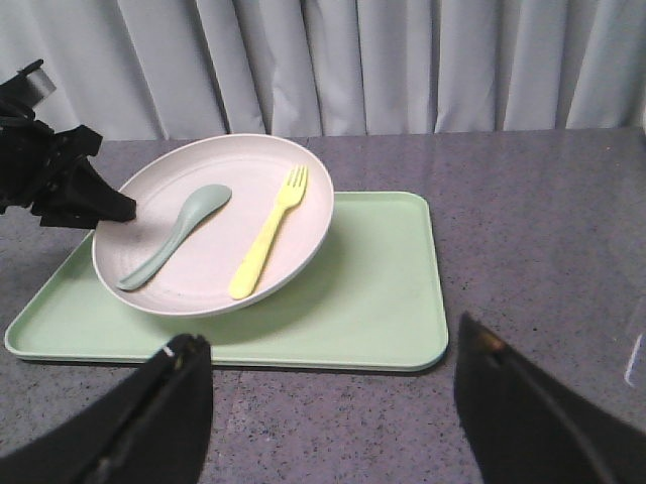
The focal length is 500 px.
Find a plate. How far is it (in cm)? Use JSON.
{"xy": [252, 163], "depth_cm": 54.1}
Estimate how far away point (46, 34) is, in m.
0.733
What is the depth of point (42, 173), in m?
0.410
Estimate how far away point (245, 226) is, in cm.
50.2
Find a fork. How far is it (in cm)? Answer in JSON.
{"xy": [290, 196], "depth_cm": 49.5}
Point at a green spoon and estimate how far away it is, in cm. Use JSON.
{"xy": [207, 199], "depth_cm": 52.7}
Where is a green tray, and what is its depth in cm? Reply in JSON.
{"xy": [364, 308], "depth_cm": 44.1}
